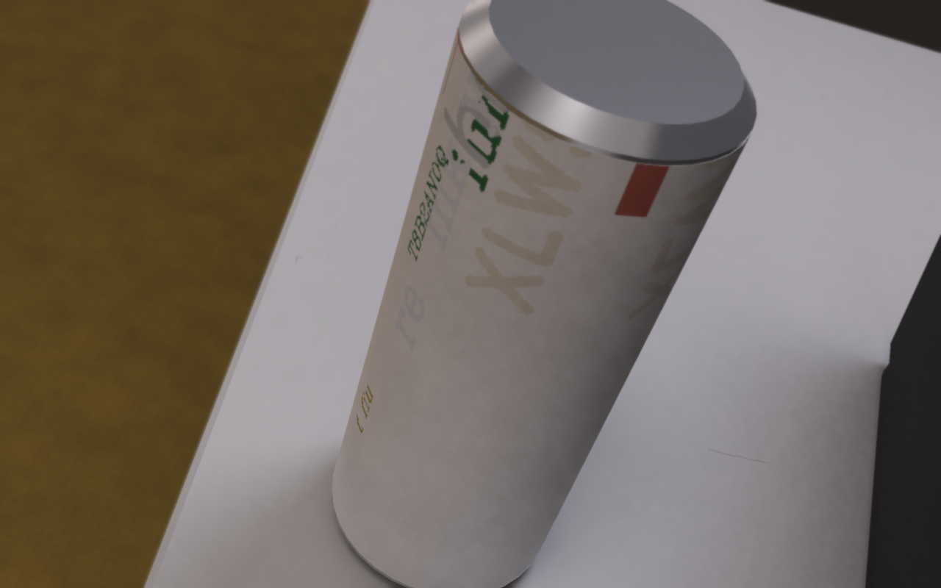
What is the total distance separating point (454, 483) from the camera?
236 mm

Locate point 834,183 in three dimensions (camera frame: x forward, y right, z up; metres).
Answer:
(0.440, 0.137, 0.042)

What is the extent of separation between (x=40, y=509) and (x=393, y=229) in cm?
98.1

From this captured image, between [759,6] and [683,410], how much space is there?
0.273 metres

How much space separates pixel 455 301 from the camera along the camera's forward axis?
0.683 ft

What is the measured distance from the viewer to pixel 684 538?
298mm

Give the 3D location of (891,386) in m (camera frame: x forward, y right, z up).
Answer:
(0.343, 0.124, -0.027)

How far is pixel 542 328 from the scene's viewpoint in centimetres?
20.5

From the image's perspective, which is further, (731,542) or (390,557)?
(731,542)

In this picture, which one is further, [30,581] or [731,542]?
[30,581]

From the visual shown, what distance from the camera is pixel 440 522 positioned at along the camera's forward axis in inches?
9.62

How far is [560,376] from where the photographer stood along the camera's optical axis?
214 mm

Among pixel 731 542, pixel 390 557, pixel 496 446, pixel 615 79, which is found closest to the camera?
pixel 615 79

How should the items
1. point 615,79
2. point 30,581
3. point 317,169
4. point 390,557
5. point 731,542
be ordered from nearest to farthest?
point 615,79 → point 390,557 → point 731,542 → point 317,169 → point 30,581

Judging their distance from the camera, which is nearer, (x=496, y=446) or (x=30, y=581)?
(x=496, y=446)

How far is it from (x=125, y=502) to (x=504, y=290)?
3.693 ft

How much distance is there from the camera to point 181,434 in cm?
132.1

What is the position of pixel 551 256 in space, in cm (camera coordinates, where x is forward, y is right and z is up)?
(19.4, 1.4, 0.6)

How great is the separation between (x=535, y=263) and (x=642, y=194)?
22 millimetres

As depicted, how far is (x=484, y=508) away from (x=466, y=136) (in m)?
0.085

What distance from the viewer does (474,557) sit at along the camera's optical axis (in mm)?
253

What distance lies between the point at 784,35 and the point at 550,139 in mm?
375

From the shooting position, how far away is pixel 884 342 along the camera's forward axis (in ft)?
1.238
